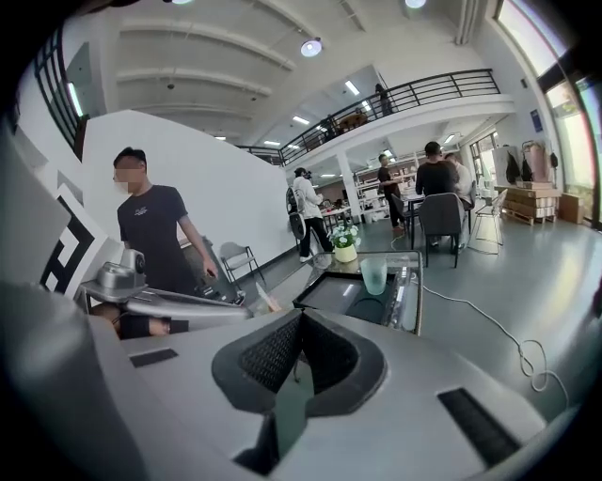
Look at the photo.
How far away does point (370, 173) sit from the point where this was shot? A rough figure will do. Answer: approx. 4.0 meters
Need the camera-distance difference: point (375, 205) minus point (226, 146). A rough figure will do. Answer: approx. 1.7 meters
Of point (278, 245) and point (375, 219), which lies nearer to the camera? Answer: point (278, 245)
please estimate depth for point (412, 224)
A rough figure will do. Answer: approx. 1.6 meters
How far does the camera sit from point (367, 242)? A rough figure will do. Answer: approx. 2.5 meters
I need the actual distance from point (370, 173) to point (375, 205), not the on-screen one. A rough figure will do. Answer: approx. 1.0 meters
